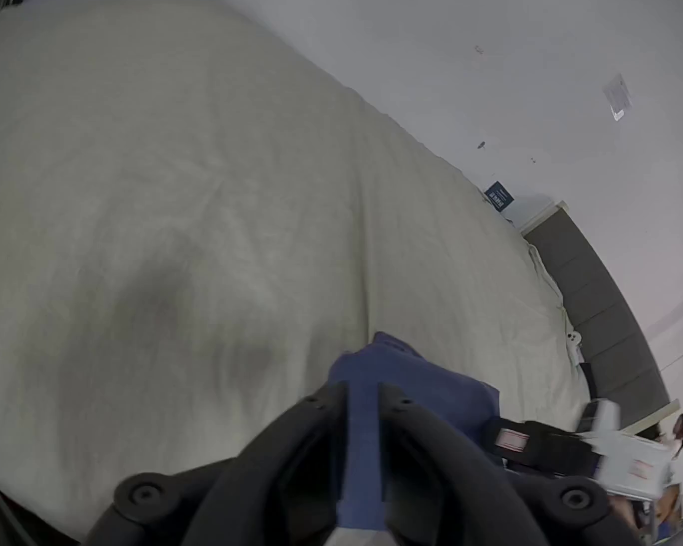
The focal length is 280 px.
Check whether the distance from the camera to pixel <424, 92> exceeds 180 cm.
No

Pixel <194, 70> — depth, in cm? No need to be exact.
32 cm

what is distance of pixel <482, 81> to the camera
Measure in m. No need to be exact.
0.89 m

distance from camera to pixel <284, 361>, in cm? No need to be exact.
20 cm

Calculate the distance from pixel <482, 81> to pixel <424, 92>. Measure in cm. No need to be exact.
26 cm

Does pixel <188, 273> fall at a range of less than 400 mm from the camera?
Yes

